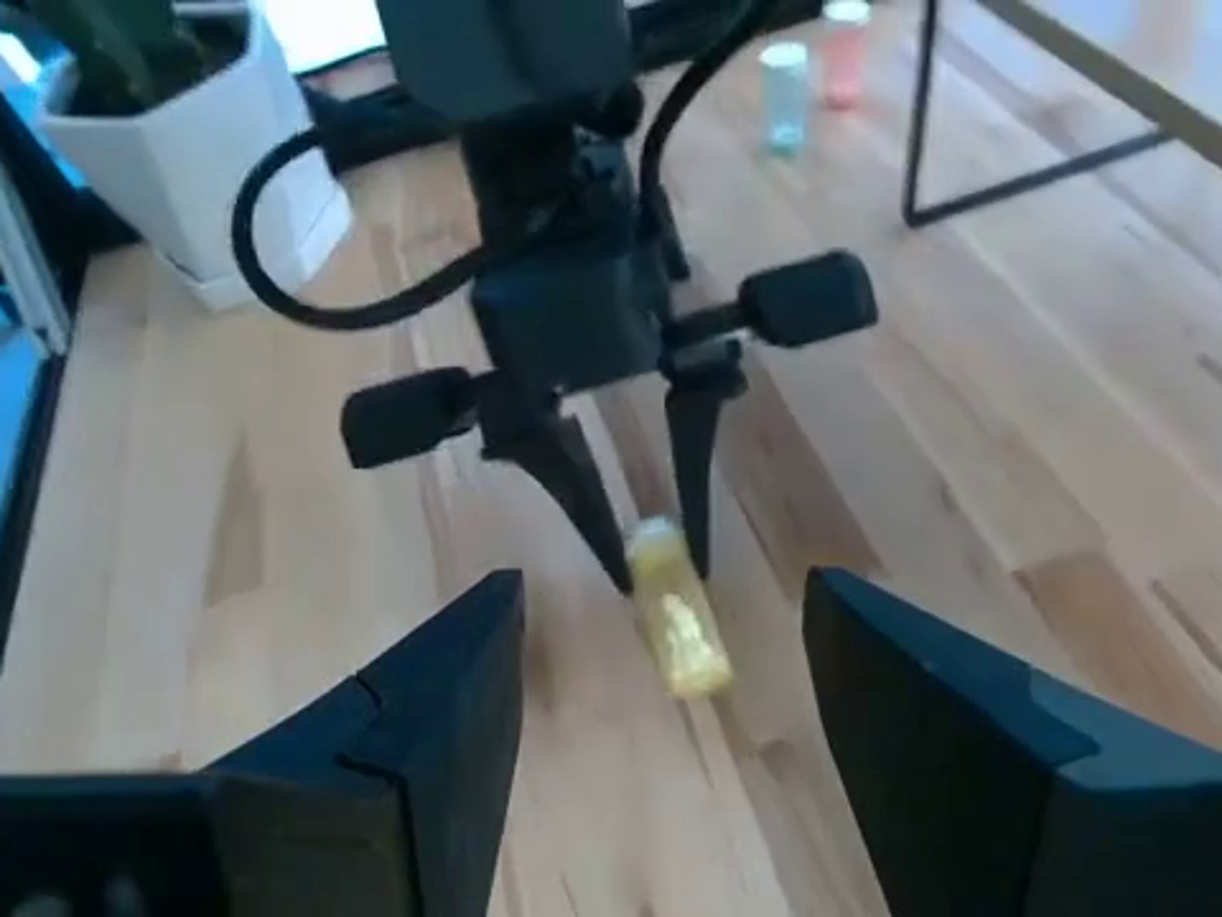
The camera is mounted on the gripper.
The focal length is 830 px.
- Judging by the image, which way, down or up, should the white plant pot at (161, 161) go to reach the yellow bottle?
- Down.
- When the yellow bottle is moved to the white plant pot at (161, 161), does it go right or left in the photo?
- Left.
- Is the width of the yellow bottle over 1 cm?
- Yep.
